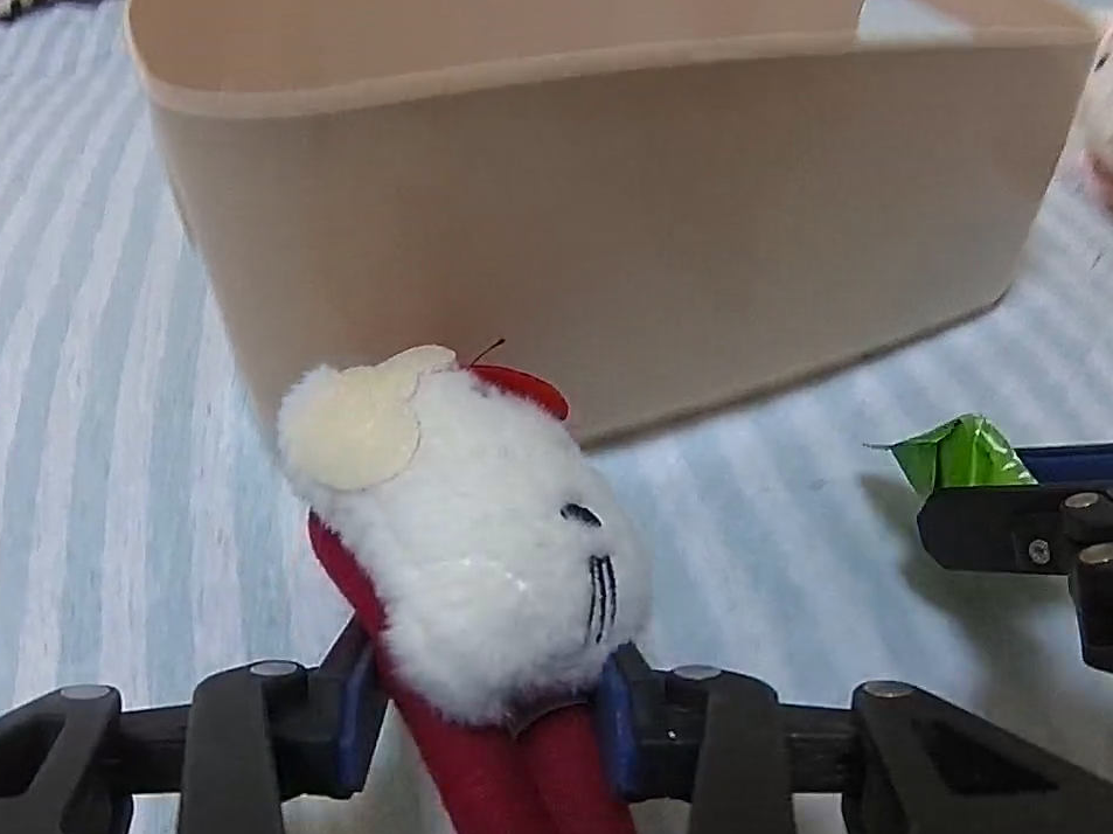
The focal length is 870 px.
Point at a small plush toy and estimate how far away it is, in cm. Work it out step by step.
Pixel: (477, 546)
Endpoints: (379, 664), (637, 534)
Size in pixels = √((637 − 379)² + (664 − 534)²) = 289 px
Real size ≈ 4.4 cm
Distance from the camera = focal length × real size ÷ size in pixels = 870 × 4.4 ÷ 289 = 13.2 cm
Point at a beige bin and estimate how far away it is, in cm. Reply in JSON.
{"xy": [619, 133], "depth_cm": 16.4}
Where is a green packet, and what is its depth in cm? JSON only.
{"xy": [964, 450], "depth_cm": 17.9}
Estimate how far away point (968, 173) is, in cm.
21.5
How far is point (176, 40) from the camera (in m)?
0.265
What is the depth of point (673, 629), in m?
0.200
